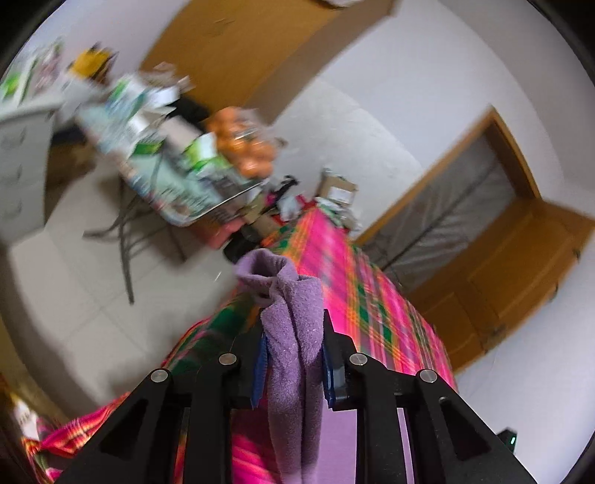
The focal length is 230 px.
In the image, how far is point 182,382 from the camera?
69 millimetres

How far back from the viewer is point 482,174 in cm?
135.5

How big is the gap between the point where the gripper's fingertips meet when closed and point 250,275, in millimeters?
41

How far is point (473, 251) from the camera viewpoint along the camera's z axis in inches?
59.37

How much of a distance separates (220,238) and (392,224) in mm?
1315

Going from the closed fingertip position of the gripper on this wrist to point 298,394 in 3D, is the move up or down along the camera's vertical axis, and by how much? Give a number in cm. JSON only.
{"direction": "down", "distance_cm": 2.6}

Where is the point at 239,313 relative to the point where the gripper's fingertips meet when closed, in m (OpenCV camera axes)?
(-0.057, 0.024, 0.094)

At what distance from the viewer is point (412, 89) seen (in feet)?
3.450

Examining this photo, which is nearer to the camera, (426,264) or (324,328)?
(324,328)

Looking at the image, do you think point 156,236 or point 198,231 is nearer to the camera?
point 156,236

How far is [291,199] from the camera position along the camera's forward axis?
1.451m

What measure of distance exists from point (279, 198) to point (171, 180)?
104.7 cm

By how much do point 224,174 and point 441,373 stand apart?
2.949 ft

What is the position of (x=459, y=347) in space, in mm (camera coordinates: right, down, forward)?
(965, 542, 1017)

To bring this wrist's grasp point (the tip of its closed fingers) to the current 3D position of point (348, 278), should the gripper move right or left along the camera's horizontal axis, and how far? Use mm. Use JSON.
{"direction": "right", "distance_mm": 111}

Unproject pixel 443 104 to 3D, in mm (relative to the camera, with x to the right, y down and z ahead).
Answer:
(982, -1009, 1033)

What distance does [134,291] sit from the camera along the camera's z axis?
0.769m

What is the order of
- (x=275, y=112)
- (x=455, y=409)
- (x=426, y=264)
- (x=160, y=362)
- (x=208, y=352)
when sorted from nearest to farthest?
1. (x=455, y=409)
2. (x=208, y=352)
3. (x=160, y=362)
4. (x=275, y=112)
5. (x=426, y=264)

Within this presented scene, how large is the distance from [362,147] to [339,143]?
149 millimetres

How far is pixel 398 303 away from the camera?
2.040ft

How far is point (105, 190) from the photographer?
90.8cm

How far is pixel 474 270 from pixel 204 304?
6.014 feet

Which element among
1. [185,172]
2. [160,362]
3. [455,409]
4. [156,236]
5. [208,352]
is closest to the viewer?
[455,409]

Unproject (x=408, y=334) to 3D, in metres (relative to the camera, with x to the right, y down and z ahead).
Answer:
(0.291, 0.201, 0.516)

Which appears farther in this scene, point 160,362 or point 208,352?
point 160,362

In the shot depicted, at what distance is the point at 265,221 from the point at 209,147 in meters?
0.747

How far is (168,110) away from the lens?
0.424 m
